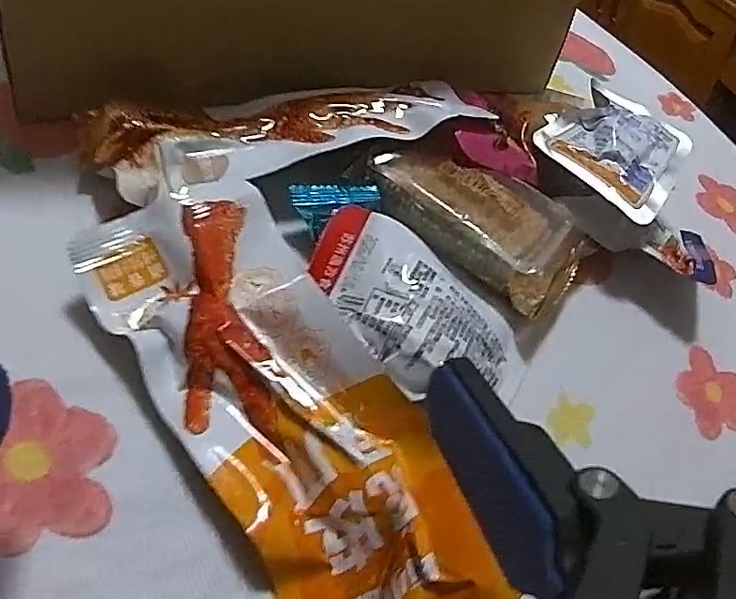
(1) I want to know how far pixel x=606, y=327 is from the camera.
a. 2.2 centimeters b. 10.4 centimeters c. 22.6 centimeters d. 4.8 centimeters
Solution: c
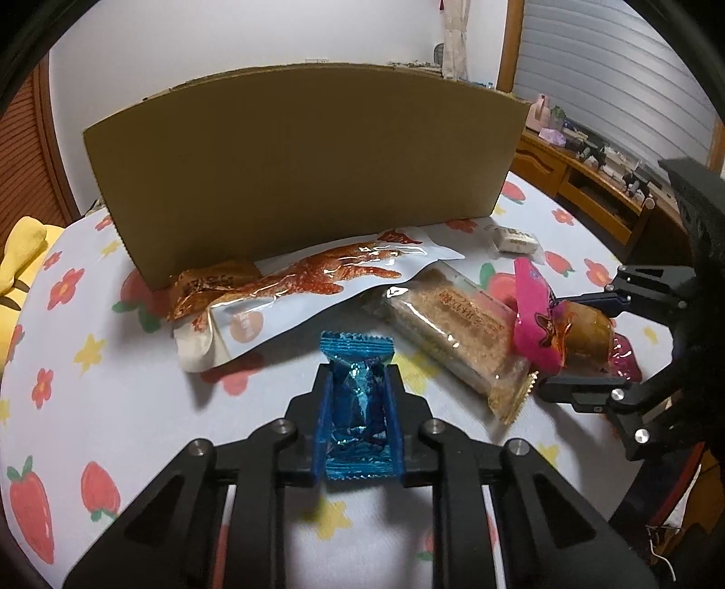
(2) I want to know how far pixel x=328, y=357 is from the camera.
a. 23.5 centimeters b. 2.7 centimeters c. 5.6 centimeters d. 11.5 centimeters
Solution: d
